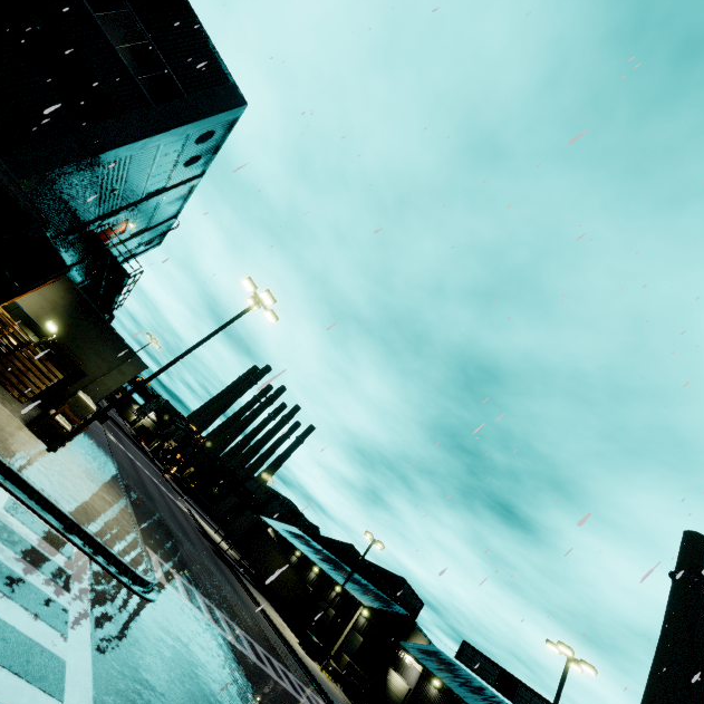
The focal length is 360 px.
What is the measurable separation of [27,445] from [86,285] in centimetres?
3106

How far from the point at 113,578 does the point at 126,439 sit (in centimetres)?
6058

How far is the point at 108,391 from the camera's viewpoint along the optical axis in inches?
783

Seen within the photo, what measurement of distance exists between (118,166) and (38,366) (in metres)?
9.80

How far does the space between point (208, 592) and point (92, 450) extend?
10.3 m

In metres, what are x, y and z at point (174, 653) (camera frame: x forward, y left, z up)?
(8.67, 4.33, -7.32)

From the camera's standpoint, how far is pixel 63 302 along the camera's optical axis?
748 inches

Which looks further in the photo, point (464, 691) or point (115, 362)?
point (464, 691)

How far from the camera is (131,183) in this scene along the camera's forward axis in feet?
59.9

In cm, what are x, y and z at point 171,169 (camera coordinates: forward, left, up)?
(2002, 1018, 1029)

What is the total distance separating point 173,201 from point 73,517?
75.5 feet

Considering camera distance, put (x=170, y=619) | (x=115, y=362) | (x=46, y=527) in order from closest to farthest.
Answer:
(x=46, y=527), (x=170, y=619), (x=115, y=362)

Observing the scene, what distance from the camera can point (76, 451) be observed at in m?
16.3

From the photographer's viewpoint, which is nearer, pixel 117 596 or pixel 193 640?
pixel 117 596

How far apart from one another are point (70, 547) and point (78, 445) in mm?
11597

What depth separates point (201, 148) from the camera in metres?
19.5

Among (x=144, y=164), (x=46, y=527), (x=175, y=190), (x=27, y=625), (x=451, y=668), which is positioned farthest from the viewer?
(x=451, y=668)

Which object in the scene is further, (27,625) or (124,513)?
(124,513)

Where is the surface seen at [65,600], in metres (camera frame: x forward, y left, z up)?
(6.57, 5.30, -4.58)

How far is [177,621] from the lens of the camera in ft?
34.7

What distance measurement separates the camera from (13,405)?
46.9 ft

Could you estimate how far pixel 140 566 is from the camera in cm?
1070

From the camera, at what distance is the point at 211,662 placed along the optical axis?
10.2 meters
